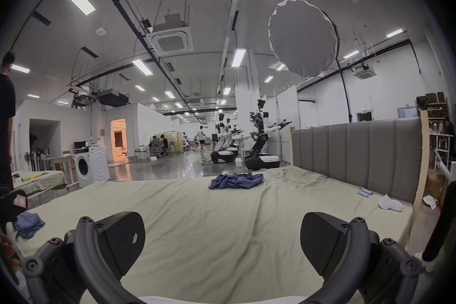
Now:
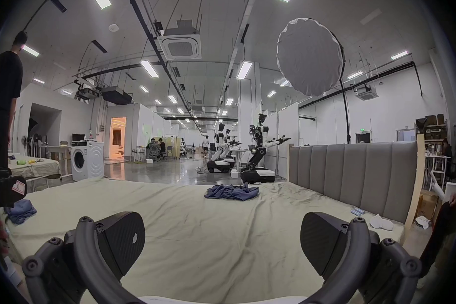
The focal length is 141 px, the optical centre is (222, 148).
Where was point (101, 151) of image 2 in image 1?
[104, 155]
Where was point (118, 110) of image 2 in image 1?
[116, 112]
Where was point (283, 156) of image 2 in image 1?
[285, 141]
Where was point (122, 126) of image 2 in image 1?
[122, 128]
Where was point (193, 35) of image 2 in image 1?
[182, 28]
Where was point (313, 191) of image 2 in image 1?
[319, 174]
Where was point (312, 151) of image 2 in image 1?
[314, 132]
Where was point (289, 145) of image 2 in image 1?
[290, 129]
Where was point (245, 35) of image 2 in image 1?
[235, 23]
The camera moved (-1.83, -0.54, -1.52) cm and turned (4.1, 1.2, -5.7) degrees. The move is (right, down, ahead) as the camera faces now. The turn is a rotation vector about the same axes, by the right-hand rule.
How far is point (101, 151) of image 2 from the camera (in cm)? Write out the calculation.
In image 1: (104, 155)
Lens distortion: too large to triangulate
Depth ≈ 235.6 cm
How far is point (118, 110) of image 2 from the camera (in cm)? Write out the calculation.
In image 1: (116, 112)
Lens distortion: too large to triangulate
Depth ≈ 646.7 cm
